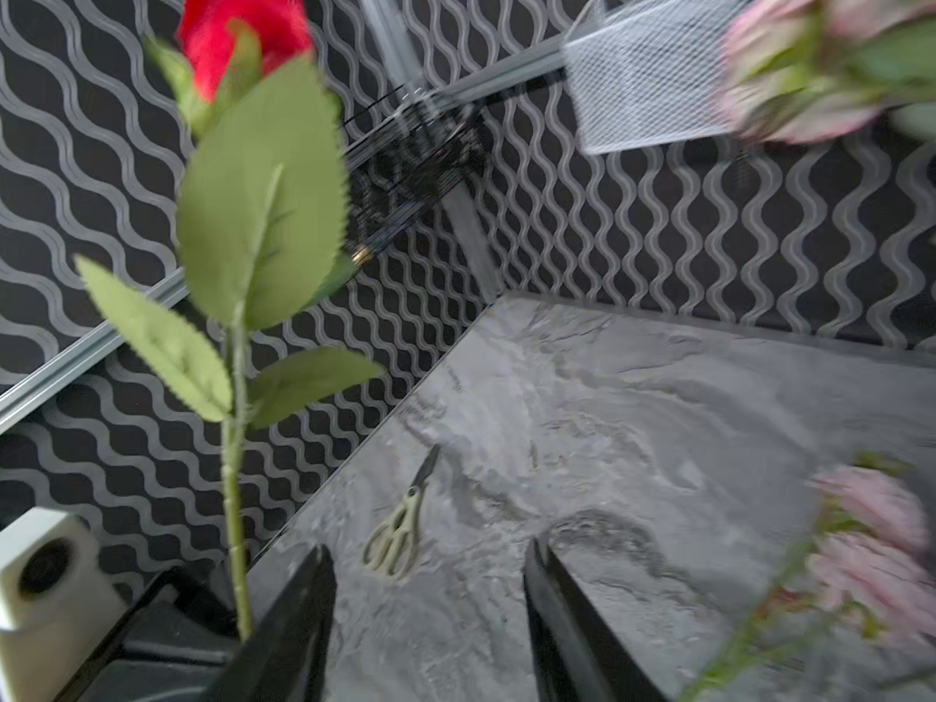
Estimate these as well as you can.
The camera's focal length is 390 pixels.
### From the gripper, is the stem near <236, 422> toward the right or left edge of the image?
left

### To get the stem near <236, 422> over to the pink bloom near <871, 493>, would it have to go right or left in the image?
right

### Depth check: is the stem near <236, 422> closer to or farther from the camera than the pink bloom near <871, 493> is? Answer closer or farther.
closer

